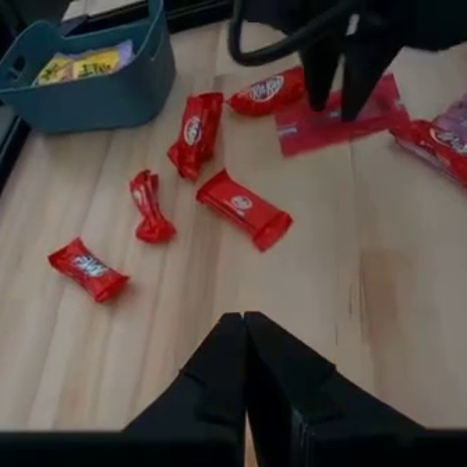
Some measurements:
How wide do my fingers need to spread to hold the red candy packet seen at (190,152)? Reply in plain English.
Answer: I'd say 36mm.
